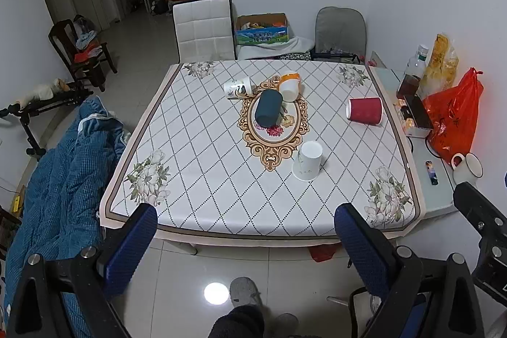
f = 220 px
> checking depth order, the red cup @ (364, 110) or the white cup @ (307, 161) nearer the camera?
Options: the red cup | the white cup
the white cup
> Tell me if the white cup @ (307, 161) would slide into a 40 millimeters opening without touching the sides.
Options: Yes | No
No
